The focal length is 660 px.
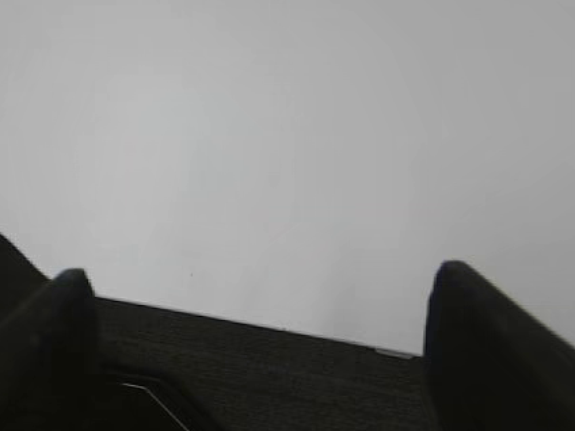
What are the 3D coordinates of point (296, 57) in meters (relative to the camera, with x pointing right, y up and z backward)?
(0.004, 0.077, -0.321)

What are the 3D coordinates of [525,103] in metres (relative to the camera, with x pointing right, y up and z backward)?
(0.113, 0.053, -0.318)

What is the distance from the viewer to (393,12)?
32.6 centimetres

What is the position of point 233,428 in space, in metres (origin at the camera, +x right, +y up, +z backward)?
(-0.076, -0.299, -0.957)

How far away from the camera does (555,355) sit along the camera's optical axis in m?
0.089

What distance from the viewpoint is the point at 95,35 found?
1.055 ft

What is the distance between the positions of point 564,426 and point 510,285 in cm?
23.8

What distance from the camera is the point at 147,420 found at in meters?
0.872

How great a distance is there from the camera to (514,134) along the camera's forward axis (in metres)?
0.315

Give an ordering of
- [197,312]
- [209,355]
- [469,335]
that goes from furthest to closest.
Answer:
[209,355] → [197,312] → [469,335]

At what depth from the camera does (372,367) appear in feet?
3.200

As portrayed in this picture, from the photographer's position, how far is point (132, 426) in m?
0.862

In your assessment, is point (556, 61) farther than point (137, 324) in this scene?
No

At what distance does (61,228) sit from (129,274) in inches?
1.51

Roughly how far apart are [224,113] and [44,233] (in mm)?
100

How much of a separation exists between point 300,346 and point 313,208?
2.284ft

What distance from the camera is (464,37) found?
1.061ft

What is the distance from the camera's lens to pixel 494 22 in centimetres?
32.5

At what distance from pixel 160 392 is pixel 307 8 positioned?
2.342ft

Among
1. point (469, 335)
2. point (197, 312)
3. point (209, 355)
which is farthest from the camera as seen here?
point (209, 355)

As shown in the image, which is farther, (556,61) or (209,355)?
(209,355)

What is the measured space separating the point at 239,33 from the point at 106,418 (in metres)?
0.655
